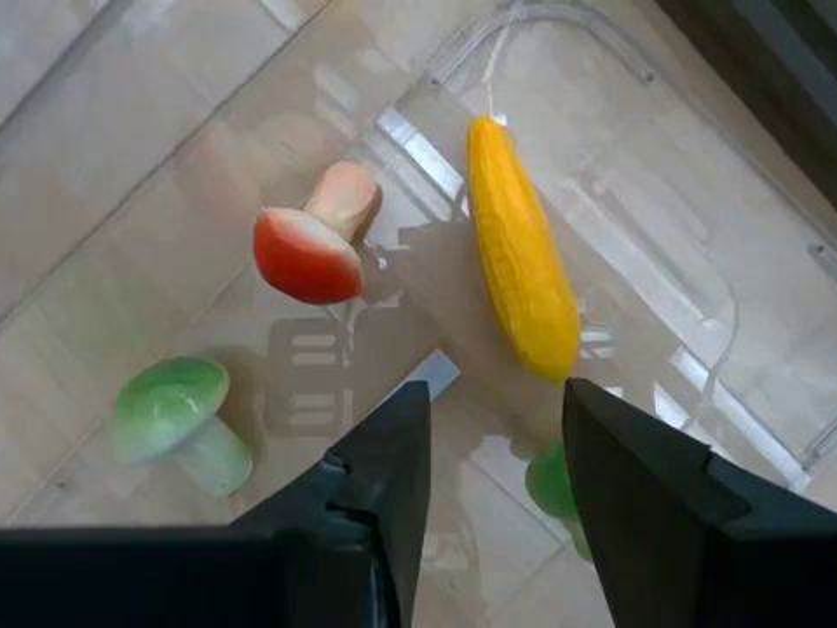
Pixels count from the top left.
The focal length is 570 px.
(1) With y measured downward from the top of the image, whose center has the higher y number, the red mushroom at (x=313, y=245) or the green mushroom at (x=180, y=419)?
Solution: The green mushroom
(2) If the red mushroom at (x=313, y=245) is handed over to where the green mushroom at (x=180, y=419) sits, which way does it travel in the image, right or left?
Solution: Left
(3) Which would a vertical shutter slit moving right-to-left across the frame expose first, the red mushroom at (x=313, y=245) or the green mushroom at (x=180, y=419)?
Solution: The red mushroom
